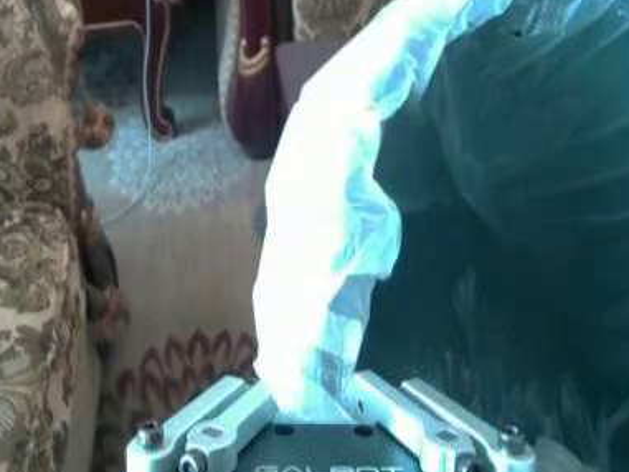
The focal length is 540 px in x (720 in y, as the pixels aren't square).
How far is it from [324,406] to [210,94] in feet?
5.088

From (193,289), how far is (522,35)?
117.8 centimetres

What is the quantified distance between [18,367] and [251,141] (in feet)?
3.138

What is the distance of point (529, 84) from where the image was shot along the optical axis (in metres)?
0.240

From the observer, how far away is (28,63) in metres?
0.803

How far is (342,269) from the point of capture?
16.7 cm

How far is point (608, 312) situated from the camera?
0.289 m

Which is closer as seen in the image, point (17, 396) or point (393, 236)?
point (393, 236)

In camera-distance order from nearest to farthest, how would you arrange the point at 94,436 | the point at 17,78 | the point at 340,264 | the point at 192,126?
the point at 340,264 → the point at 17,78 → the point at 94,436 → the point at 192,126

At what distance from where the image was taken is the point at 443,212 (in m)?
0.271

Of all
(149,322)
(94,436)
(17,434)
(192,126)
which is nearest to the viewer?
(17,434)

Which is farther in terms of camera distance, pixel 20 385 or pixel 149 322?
pixel 149 322

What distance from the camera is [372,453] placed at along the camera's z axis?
0.484 feet

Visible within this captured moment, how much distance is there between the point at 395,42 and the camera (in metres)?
0.182

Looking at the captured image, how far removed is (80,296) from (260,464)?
755 mm

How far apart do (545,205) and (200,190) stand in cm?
131.6

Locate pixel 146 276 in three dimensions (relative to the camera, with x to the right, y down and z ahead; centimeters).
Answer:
(-42.6, 7.5, 134.6)

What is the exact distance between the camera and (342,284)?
167 millimetres

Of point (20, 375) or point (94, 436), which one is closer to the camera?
point (20, 375)

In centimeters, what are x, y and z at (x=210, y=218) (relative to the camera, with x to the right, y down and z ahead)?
(-28.5, -3.7, 145.8)

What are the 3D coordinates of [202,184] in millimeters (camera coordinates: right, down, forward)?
(-324, -114, 1533)

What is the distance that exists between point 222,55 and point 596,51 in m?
1.309

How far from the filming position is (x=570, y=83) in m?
0.243
